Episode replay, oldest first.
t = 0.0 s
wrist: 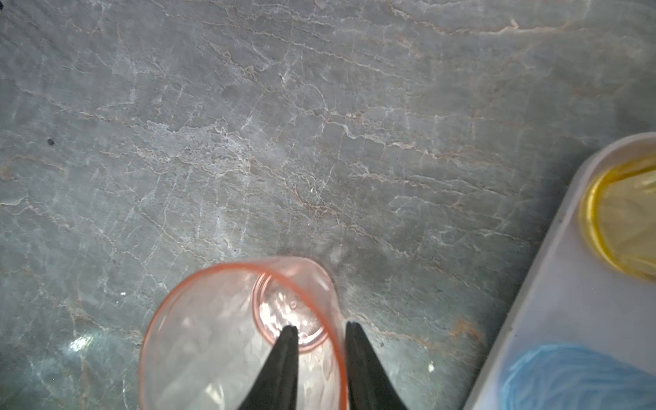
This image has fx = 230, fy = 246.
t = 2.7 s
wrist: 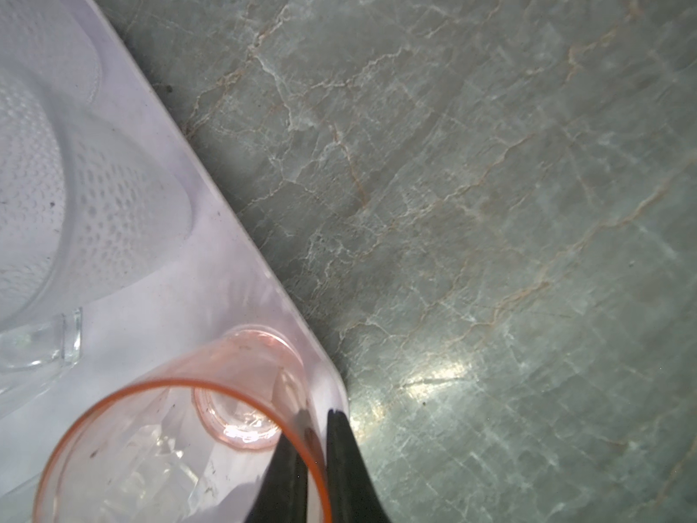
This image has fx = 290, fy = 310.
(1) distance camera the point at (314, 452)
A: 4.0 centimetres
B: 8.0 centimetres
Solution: B
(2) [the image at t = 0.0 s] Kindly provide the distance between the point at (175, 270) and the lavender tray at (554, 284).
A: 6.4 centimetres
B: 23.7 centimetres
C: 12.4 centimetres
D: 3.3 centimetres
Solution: B
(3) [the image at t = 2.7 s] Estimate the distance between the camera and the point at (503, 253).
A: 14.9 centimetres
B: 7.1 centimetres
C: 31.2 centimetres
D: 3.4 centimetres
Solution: A
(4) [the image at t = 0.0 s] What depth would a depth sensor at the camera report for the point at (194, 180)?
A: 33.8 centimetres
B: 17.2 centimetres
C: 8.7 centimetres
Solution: B
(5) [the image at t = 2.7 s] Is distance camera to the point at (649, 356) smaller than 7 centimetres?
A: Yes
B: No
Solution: B
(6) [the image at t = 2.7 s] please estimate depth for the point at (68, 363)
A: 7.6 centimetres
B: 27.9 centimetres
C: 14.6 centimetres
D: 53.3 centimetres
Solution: C
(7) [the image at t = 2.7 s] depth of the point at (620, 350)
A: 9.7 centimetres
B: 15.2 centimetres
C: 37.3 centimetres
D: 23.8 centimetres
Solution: B
